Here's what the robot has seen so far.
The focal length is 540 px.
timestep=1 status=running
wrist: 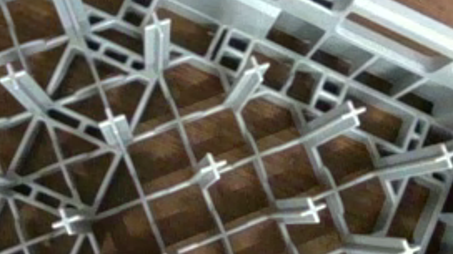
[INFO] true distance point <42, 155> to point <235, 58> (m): 0.136
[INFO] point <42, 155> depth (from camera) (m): 0.333
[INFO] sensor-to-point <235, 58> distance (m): 0.355
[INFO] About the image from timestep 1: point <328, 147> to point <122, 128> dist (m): 0.136
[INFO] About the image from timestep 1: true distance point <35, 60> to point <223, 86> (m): 0.120
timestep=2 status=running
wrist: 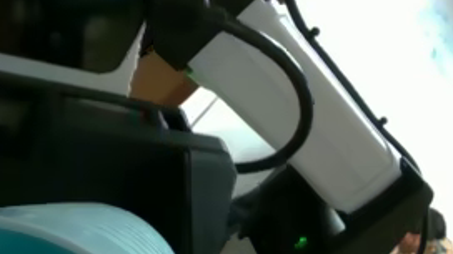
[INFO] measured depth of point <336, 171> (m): 0.355
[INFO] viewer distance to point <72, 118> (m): 0.172
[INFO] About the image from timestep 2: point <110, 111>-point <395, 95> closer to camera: point <110, 111>
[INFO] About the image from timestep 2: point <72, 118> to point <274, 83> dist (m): 0.150
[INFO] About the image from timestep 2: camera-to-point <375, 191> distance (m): 0.368
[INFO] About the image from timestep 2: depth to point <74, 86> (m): 0.182
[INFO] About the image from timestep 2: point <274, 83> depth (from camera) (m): 0.300
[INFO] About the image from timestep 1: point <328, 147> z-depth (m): 0.360
